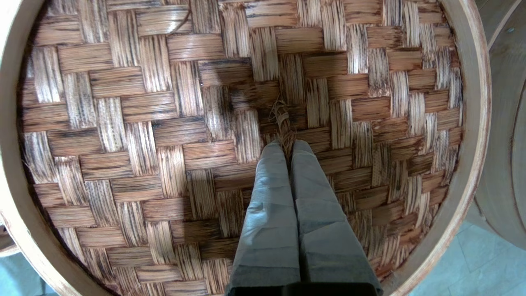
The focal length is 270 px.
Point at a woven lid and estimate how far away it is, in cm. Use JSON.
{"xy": [158, 76], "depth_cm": 12.7}
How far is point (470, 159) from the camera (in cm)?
17.0
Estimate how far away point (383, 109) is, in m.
0.150
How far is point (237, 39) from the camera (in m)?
0.129
